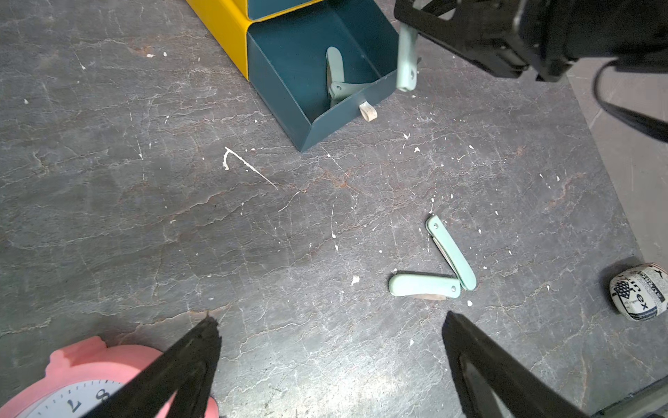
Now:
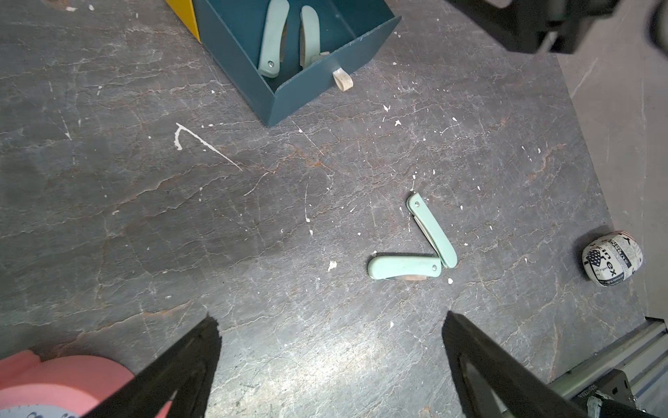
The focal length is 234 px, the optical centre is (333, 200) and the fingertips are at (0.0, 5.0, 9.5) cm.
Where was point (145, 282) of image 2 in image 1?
[193, 284]
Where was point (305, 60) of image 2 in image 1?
[332, 93]
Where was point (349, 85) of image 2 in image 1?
[374, 116]
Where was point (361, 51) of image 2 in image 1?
[385, 87]
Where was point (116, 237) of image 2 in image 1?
[172, 242]
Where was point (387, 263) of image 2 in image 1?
[407, 280]
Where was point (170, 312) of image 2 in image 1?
[212, 313]
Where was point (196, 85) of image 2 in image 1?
[242, 115]
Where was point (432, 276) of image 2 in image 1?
[452, 297]
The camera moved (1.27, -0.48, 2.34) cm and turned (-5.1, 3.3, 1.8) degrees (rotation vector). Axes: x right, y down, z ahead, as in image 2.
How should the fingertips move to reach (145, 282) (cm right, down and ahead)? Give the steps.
Match in image 1: (193, 284)
Lens distortion: small
Without the rotation = (193, 284) rotated by (5.1, -3.3, -1.8) degrees = (181, 268)
Disparity in x = 181 - 145 = 36 px
Pixels from centre = 181 - 333 = -152 px
Depth = (focal length · move right - pixels from centre · move ahead) / disparity = (234 · 1.27 - (-152) · 2.34) / 36 = (297.18 - (-355.68)) / 36 = 652.86 / 36 = 18.1 cm
Right of the camera ≈ -14.5 cm
Down from the camera ≈ 6.0 cm
From the fingertips = (right, down, depth) - fingertips = (-14.5, 6.0, 18.1) - (0.0, 5.0, 9.5) = (-14.5, 1.0, 8.6) cm
Between the fingers? no
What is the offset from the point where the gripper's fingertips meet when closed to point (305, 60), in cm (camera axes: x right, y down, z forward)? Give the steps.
Match in image 1: (332, 93)
Lens distortion: small
Without the rotation = (332, 93) rotated by (5.1, -3.3, -1.8) degrees = (314, 67)
Disparity in x = 314 - 305 = 9 px, too small to triangulate
Depth ≈ 26.7 cm
Right of the camera ≈ -3.2 cm
Down from the camera ≈ -14.9 cm
From the fingertips = (right, down, depth) - fingertips = (-3.2, -14.9, 26.7) - (0.0, 5.0, 9.5) = (-3.2, -19.9, 17.2) cm
Between the fingers? no
